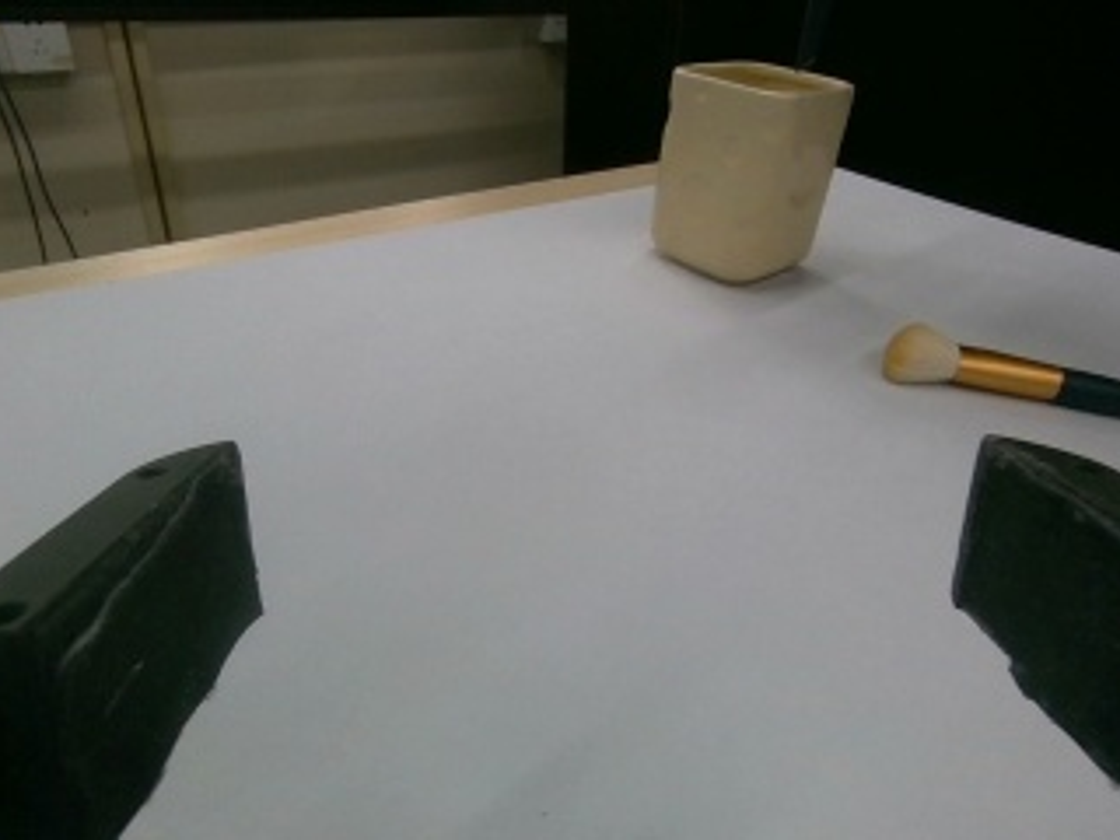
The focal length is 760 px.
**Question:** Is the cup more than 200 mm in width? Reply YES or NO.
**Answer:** NO

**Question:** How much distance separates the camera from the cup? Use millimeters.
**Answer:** about 392 mm

